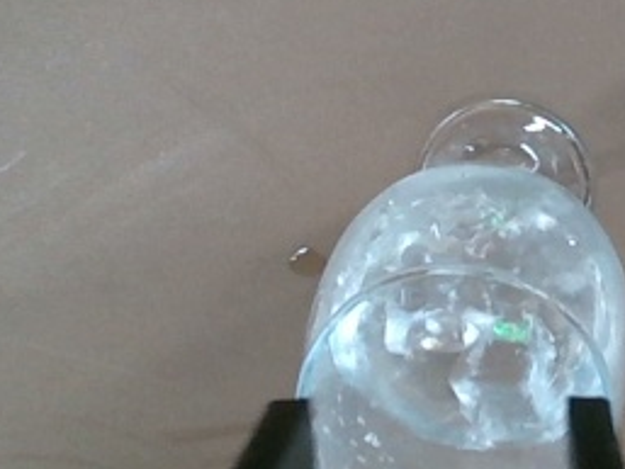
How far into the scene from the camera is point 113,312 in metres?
0.428

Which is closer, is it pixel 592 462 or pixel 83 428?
pixel 592 462

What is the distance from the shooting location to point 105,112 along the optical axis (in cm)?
40.3

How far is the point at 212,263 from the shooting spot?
41.0 centimetres

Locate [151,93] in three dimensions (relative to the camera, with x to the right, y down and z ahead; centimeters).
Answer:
(-6.4, -5.8, 39.6)

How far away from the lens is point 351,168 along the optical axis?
1.261 feet

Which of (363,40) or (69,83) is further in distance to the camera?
(69,83)

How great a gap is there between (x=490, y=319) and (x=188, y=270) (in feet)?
0.777

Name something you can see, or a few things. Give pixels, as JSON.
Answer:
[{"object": "glass", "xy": [470, 319]}]

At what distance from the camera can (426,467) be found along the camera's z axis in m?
0.198

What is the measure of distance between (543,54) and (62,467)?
0.276 m

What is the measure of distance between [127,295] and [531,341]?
261mm

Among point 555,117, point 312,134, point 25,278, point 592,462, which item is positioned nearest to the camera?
point 592,462

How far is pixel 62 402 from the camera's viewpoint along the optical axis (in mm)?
445

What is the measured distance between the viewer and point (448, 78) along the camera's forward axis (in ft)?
1.195

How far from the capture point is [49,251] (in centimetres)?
42.6

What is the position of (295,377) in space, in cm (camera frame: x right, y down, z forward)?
(-0.5, 5.9, 41.6)

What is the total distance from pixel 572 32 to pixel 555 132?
4.0 cm
